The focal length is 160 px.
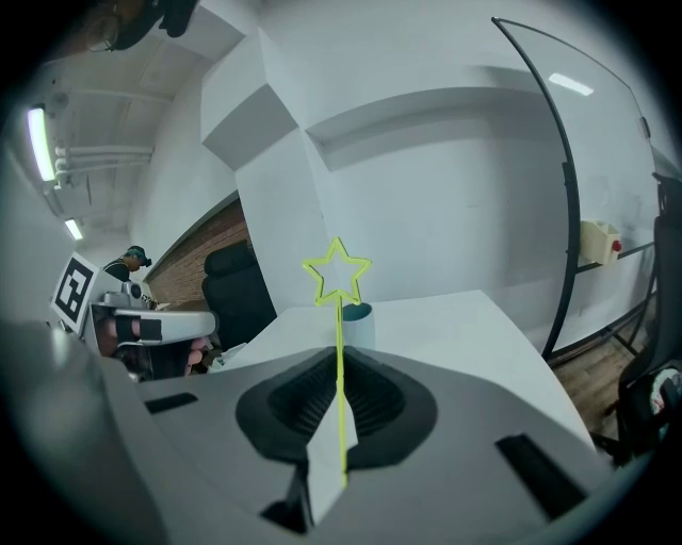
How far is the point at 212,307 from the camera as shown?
84.0 cm

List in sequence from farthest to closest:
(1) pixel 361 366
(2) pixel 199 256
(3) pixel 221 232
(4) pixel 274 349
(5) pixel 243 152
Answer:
1. (2) pixel 199 256
2. (3) pixel 221 232
3. (5) pixel 243 152
4. (4) pixel 274 349
5. (1) pixel 361 366

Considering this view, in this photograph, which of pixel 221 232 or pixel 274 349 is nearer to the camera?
pixel 274 349

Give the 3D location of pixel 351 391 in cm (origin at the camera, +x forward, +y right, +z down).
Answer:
(9.1, 0.7, 8.0)

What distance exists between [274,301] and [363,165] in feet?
2.515

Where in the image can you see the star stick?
(339, 342)

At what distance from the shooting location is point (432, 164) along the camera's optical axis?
52.4 centimetres

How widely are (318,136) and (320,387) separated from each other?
2.640ft

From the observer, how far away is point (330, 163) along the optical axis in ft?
2.132

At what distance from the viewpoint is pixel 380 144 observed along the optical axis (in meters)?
0.560

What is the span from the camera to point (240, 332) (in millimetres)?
857

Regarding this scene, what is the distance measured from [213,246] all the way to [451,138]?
166.9 centimetres

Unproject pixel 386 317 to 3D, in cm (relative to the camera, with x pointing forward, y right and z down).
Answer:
(48.1, 14.1, 14.9)

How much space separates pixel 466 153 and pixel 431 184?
0.206 meters

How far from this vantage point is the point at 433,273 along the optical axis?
2.150ft

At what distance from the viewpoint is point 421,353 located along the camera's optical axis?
309mm

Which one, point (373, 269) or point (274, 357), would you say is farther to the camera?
point (373, 269)

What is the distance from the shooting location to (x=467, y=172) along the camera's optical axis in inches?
19.10
